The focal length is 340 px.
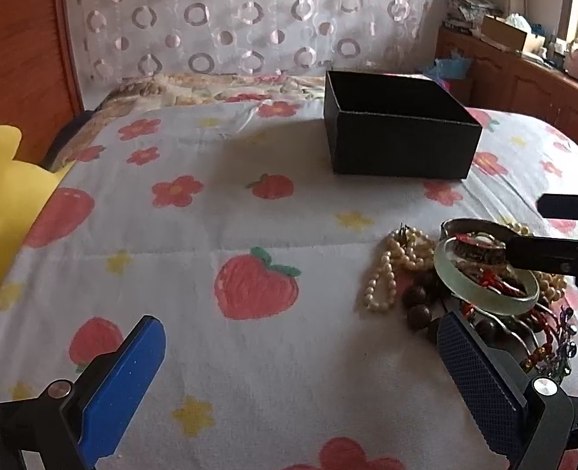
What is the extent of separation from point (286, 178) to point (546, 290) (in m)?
0.22

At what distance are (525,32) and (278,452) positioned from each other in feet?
6.48

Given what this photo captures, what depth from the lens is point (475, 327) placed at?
0.533ft

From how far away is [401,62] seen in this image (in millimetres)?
1966

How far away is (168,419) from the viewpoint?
0.13 metres

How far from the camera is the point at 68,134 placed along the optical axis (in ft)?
2.98

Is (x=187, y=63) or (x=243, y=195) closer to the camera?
(x=243, y=195)

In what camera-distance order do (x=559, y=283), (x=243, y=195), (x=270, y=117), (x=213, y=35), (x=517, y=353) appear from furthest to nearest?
(x=213, y=35), (x=270, y=117), (x=243, y=195), (x=559, y=283), (x=517, y=353)

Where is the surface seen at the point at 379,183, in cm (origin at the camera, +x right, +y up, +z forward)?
(7.6, 4.3, 27.4)

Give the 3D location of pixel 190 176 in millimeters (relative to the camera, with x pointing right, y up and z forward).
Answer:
(-85, 50, 281)

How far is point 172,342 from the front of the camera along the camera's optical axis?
16.5 cm

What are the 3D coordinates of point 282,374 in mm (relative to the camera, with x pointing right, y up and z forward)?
(-4, -67, 155)

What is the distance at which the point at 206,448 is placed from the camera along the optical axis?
125 millimetres

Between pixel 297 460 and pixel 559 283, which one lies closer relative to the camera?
pixel 297 460

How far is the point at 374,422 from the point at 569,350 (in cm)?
12.3

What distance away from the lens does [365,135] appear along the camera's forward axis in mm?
253

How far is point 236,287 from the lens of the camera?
0.639 feet

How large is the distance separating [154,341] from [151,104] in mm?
1122

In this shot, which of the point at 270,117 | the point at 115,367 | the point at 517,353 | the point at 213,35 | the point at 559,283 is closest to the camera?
the point at 115,367

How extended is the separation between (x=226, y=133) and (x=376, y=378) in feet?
0.92

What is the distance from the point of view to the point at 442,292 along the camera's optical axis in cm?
18.0

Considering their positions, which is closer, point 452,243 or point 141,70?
point 452,243

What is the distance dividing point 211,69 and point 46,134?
1.31 m
